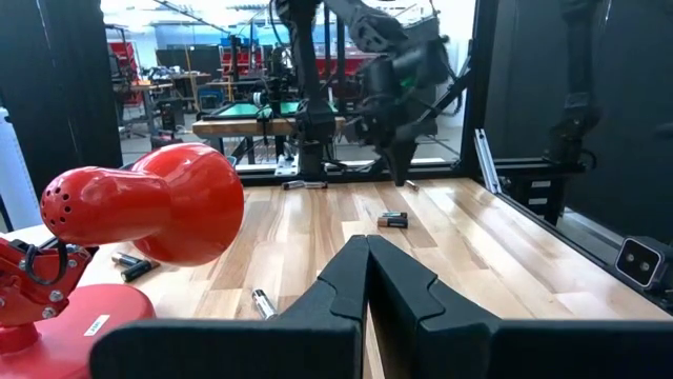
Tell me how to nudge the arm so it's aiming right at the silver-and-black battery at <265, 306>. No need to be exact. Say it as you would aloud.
Left by eighty-nine millimetres; down by one hundred eighty millimetres.

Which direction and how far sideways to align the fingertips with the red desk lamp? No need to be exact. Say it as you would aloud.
Left by one hundred fifty-four millimetres.

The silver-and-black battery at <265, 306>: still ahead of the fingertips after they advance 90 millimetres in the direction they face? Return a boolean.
True

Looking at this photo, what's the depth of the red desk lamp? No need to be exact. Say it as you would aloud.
Two hundred seventy-seven millimetres.

